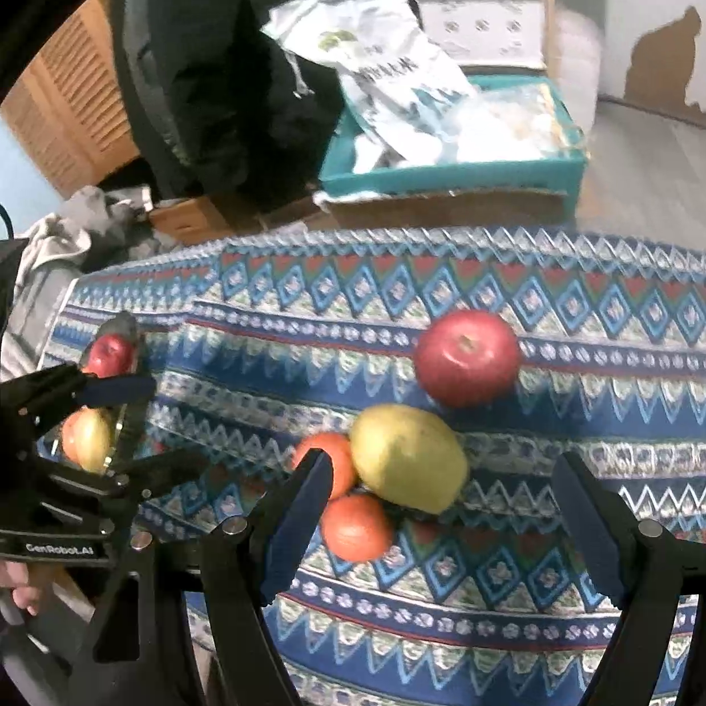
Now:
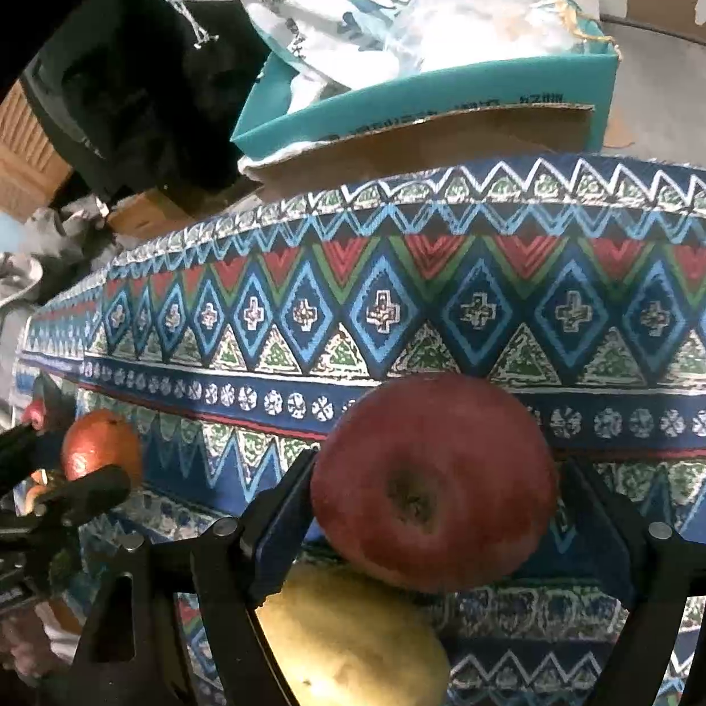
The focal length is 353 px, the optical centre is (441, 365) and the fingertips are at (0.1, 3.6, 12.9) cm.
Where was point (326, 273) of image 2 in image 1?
[413, 271]
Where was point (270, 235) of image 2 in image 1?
[380, 247]
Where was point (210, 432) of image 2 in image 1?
[317, 353]
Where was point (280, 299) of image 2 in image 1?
[382, 281]
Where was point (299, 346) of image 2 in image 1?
[391, 306]
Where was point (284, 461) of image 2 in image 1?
[373, 367]
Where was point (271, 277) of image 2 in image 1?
[377, 269]
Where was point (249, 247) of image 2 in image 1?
[364, 251]
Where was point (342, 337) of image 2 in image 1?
[417, 303]
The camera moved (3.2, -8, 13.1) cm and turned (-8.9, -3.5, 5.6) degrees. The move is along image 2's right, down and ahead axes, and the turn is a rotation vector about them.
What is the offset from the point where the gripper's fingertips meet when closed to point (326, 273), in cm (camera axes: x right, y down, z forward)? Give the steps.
Match in image 1: (413, 271)
Lens distortion: small
With the camera's turn undone = (413, 271) rotated by (8.9, 3.5, -5.6) degrees = (421, 212)
Shift in x = 421 − 326 = 95 px
Pixels from centre = 421 − 441 = -20 px
Depth = (focal length × move right − pixels from centre × move ahead) / shift = (353 × 3.2 − (-20) × 13.1) / 95 = (1129.6 − (-262)) / 95 = 1391.6 / 95 = 14.6 cm
Right of the camera ≈ -5.0 cm
Down from the camera ≈ -4.1 cm
Offset = (right, down, depth) − fingertips = (-5.0, -4.1, 14.6) − (0.1, 3.6, 12.9) = (-5.1, -7.7, 1.7) cm
Would closing now pinch that exact spot? no
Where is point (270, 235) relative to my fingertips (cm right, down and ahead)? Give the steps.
Match in image 1: (380, 247)
Lens distortion: too large to triangulate
Depth ≈ 14.3 cm
Right of the camera ≈ -7.9 cm
Down from the camera ≈ -6.0 cm
Offset = (right, down, depth) − fingertips = (-7.9, -6.0, 14.3) − (0.1, 3.6, 12.9) = (-8.0, -9.6, 1.4) cm
Would closing now pinch that exact spot? no
